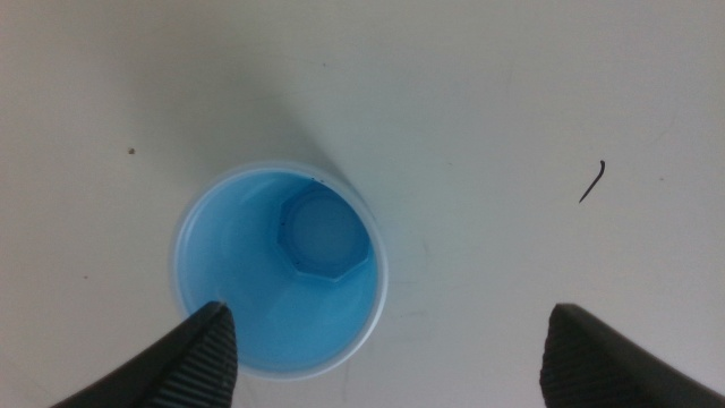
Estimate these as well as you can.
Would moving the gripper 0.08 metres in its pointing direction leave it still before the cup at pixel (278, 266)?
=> yes
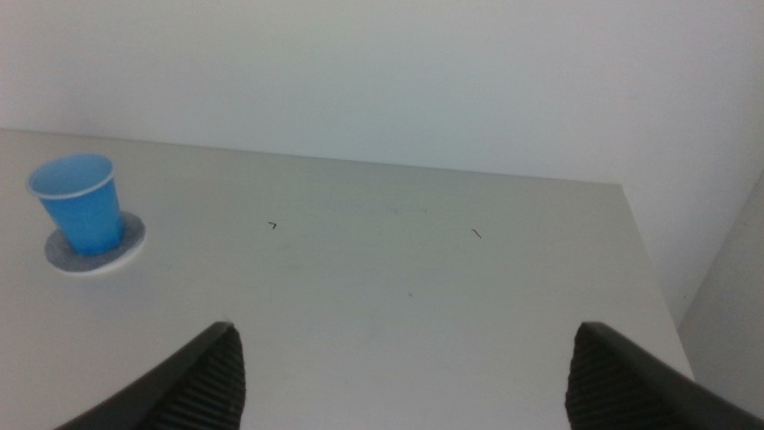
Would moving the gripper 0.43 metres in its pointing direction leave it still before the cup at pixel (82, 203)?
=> no
